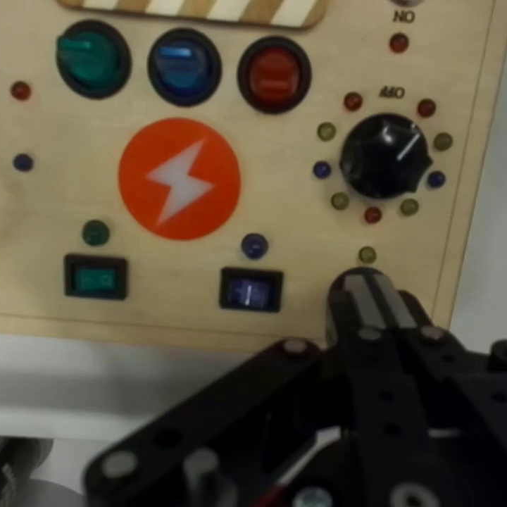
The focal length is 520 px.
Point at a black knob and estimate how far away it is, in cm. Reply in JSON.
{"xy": [386, 156], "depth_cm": 14.6}
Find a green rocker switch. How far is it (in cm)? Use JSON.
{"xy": [95, 279], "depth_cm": 17.4}
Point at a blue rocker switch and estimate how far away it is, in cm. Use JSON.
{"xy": [251, 291], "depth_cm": 17.4}
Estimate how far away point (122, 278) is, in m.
0.17
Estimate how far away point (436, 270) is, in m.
0.17
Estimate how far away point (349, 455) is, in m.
0.09
